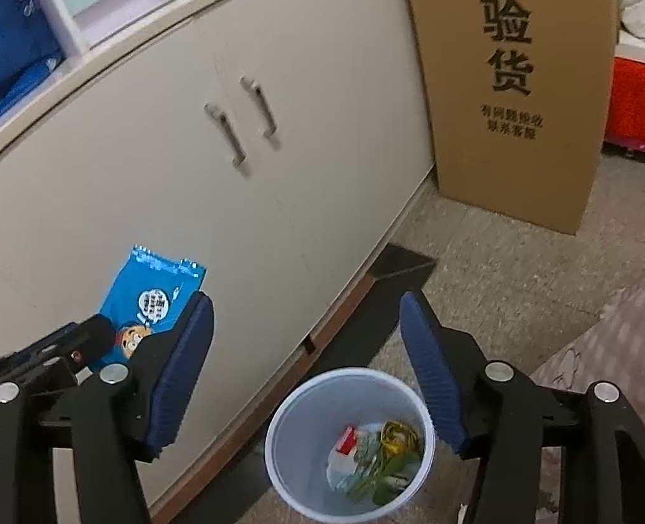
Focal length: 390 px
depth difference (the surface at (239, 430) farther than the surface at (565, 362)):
51.6 centimetres
